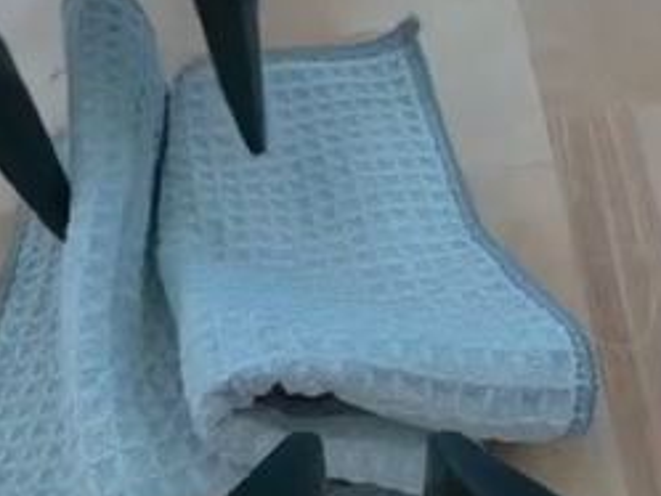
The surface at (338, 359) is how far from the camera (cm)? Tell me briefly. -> The estimated depth of the surface at (338, 359) from the camera is 17cm.
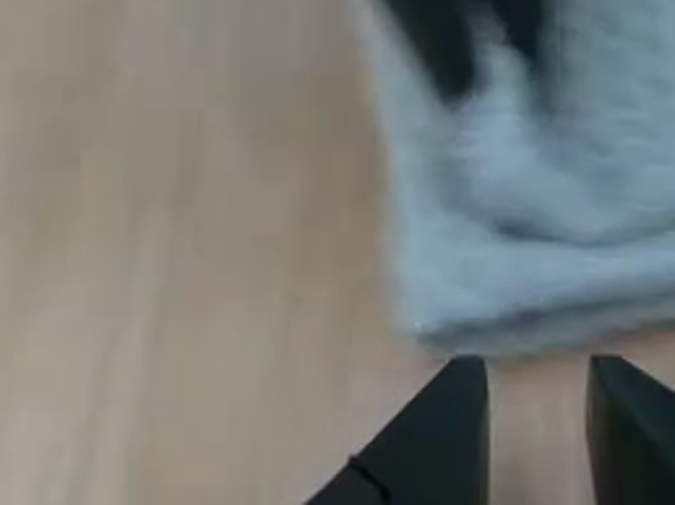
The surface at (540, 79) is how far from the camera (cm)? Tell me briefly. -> The estimated depth of the surface at (540, 79) from the camera is 13cm.
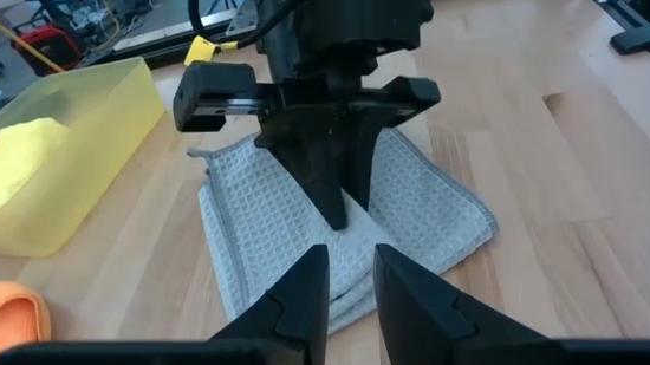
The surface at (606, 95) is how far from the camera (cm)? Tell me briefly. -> The estimated depth of the surface at (606, 95) from the camera is 30cm.
